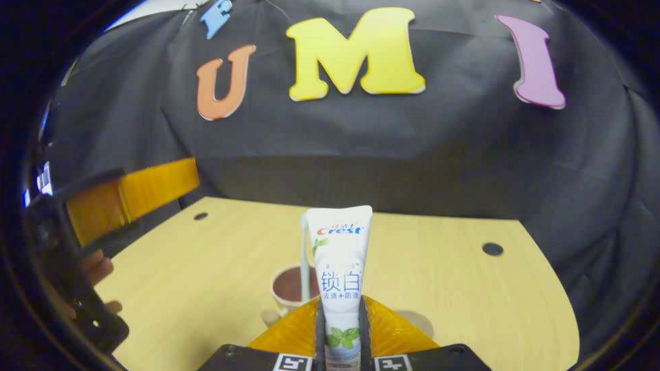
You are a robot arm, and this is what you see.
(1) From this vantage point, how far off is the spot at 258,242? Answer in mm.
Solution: The camera is 484mm from the spot at 258,242.
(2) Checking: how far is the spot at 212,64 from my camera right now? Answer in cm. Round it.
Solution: It's 63cm away.
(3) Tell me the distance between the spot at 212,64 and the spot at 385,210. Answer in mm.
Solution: Estimated: 873mm.
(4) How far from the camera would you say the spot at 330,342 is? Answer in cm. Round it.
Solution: It's about 10cm away.
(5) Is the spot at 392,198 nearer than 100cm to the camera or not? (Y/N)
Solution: Y
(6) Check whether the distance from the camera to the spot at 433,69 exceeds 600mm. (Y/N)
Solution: N
